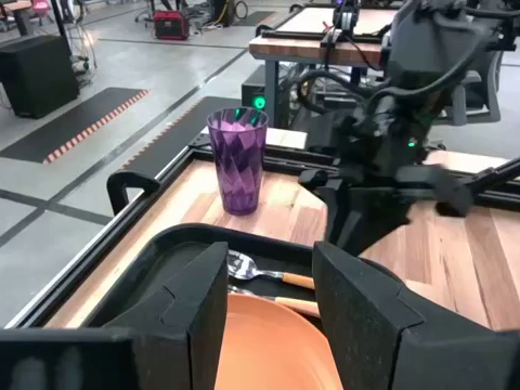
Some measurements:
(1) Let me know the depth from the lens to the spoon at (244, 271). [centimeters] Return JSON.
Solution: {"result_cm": 46.8}
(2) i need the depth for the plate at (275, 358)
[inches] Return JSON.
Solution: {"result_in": 14.7}
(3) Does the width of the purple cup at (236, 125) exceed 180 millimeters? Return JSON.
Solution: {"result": false}
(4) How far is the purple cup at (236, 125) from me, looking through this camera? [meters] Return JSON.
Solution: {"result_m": 0.545}
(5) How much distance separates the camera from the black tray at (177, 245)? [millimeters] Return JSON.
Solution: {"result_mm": 525}
